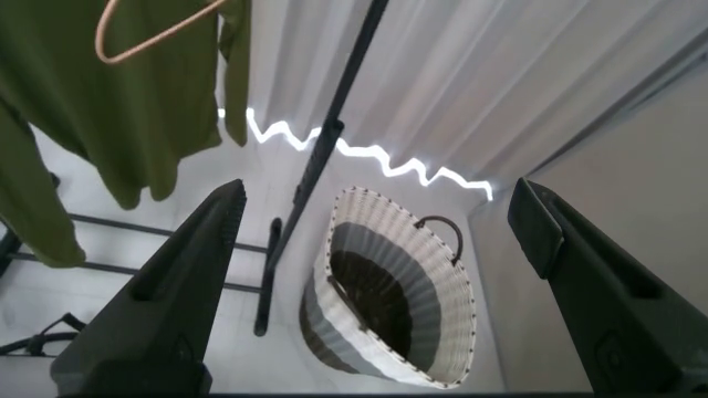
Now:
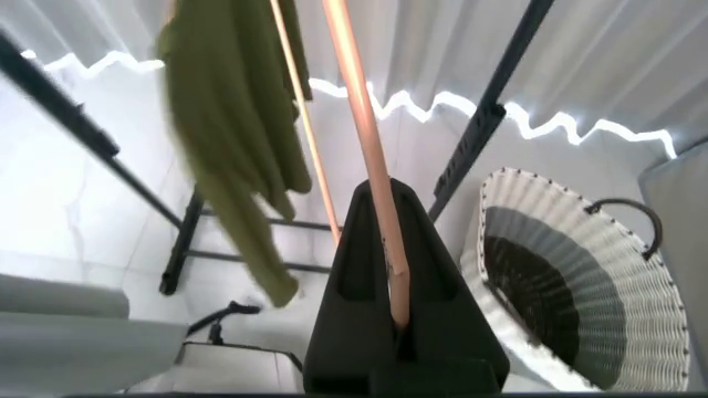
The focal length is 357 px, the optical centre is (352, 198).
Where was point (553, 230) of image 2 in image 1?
[393, 244]
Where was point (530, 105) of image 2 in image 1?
[390, 149]
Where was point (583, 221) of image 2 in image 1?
[413, 235]
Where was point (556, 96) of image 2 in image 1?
[410, 142]
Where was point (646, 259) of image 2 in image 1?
[454, 265]
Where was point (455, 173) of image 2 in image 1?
[308, 179]
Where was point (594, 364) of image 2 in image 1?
[421, 357]
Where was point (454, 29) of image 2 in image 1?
[328, 72]
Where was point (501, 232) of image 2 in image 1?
[354, 248]
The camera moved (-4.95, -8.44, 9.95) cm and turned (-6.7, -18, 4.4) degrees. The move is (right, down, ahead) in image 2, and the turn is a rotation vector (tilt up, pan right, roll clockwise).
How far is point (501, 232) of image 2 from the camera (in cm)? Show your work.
In image 1: (354, 248)
Lens distortion: small
With the camera's turn undone = (354, 248) rotated by (6.7, 18, -4.4) degrees = (472, 202)
Shift in y = 202 − 232 = -30 px
Pixels from centre = 202 − 198 = 4 px
Depth = (focal length × move down − pixels from centre × move ahead) / shift = (357 × (-8.44) − 4 × 9.95) / (-30) = (-3013.08 − 39.8) / (-30) = -3052.88 / (-30) = 101.8 cm
